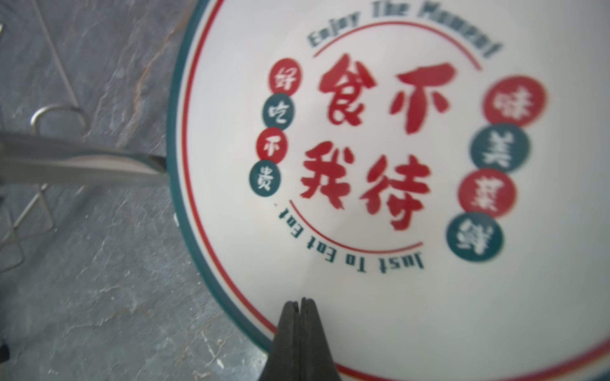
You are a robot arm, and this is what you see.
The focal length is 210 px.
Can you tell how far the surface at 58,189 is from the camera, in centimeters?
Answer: Its depth is about 18.8 centimeters.
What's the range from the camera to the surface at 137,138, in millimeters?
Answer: 153 millimeters, roughly.
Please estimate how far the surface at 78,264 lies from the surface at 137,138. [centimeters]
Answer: Approximately 12.0 centimeters.
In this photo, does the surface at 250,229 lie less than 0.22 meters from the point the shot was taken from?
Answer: yes
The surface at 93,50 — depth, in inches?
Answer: About 6.6 inches from the camera.
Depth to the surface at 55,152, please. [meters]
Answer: Around 0.075 meters.
